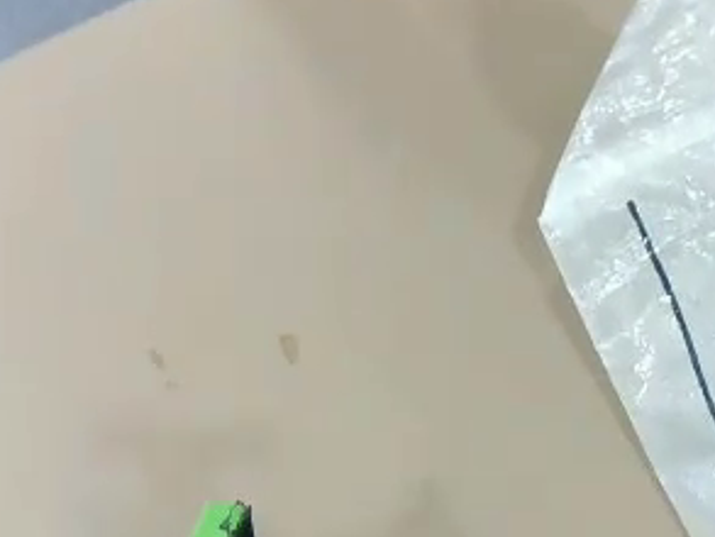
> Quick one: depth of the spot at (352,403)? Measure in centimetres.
38.2 cm
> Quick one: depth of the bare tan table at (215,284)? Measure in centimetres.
39.6 cm
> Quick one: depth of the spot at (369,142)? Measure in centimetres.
40.7 cm
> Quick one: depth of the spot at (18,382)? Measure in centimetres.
39.0 cm
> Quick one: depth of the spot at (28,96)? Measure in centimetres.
42.0 cm
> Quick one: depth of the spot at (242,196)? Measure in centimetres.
40.4 cm
